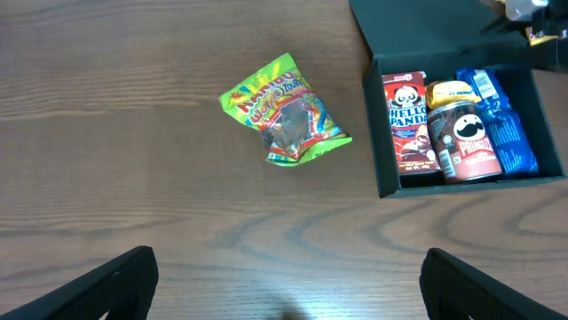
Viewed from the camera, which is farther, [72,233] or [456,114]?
[72,233]

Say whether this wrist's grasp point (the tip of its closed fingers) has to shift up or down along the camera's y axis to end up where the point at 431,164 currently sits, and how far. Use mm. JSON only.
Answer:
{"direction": "up", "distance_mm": 29}

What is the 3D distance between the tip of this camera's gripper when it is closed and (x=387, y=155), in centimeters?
31.5

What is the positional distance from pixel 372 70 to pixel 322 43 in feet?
0.392

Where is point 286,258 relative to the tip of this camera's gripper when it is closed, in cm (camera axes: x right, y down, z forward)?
(0.2, 10.4, 31.0)

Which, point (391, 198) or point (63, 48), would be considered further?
point (63, 48)

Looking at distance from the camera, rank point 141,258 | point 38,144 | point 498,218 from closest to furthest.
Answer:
1. point 141,258
2. point 498,218
3. point 38,144

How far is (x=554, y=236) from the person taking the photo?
38.9 centimetres

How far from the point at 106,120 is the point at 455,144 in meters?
0.528

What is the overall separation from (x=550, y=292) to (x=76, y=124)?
2.430 ft

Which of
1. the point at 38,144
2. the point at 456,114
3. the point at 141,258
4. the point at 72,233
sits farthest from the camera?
the point at 38,144

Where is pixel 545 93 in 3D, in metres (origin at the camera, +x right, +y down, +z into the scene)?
(0.397, -0.101, 0.436)

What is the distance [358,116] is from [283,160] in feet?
0.472

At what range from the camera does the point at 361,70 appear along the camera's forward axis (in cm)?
46.6

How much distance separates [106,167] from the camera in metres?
0.457

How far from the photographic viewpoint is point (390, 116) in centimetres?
39.1

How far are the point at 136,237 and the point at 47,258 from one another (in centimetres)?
13.9

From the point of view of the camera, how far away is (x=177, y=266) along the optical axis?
41.3 cm

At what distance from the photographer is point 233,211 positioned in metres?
0.426

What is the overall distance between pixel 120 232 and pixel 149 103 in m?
0.210

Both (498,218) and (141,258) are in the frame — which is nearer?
(141,258)

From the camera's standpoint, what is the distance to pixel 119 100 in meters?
0.484

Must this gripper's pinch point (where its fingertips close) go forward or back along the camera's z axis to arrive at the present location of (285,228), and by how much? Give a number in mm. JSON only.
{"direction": "forward", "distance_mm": 320}

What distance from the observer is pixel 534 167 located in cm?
35.9

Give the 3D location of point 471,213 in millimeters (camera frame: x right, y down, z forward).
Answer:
(262, 76, 403)

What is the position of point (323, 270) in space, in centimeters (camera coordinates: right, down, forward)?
(5.2, 15.3, 39.8)

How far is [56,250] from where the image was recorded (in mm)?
431
